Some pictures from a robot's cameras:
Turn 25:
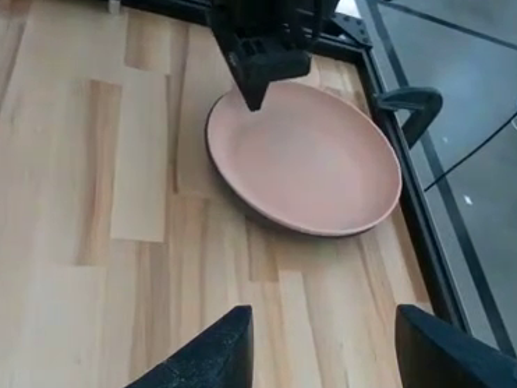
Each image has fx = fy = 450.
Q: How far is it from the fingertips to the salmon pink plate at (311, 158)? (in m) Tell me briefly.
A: I estimate 0.391 m.
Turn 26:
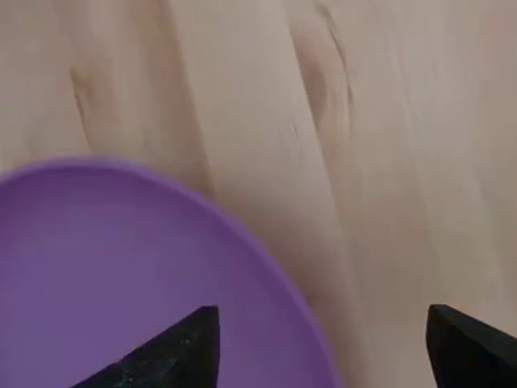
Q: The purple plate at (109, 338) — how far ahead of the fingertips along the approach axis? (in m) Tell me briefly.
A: Around 0.068 m forward.
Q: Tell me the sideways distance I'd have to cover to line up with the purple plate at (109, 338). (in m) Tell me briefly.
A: About 0.085 m left, I think.
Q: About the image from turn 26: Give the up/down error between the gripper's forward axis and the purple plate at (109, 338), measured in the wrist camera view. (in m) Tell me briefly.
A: Offset is 0.048 m down.
